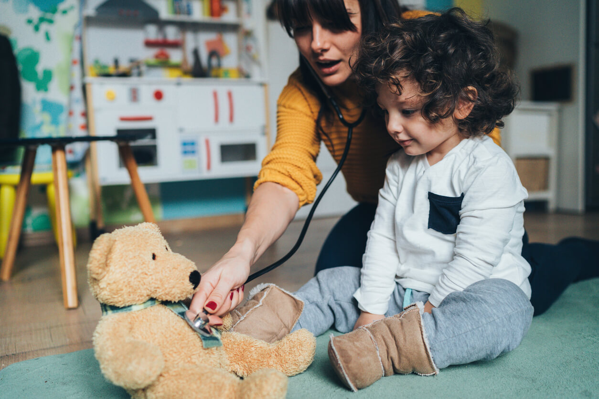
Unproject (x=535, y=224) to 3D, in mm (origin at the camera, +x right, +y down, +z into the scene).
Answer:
(1263, 134, 2410)

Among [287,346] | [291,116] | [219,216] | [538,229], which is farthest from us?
[219,216]

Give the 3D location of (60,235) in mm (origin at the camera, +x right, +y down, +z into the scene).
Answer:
(-644, 96, 1215)

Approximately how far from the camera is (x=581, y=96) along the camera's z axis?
284 centimetres

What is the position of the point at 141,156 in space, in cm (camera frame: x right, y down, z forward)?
(-82, -22, 232)

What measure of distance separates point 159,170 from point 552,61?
8.64ft

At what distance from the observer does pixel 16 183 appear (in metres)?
1.94

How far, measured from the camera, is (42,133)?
7.78 ft

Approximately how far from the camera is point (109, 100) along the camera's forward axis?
7.29ft

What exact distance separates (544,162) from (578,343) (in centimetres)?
247

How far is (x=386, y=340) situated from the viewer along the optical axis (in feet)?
2.10

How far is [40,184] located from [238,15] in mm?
1475

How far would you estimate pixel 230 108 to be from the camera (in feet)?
8.04

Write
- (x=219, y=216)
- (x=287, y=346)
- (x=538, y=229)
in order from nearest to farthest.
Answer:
1. (x=287, y=346)
2. (x=538, y=229)
3. (x=219, y=216)

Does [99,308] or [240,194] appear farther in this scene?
[240,194]

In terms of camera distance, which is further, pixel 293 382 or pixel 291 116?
pixel 291 116

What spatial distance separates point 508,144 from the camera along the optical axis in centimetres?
286

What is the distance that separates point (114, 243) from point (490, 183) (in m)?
0.57

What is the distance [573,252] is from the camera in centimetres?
116

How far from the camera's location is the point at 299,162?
967 millimetres

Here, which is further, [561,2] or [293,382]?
[561,2]

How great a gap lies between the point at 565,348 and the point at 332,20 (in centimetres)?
73

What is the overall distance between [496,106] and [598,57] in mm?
2597
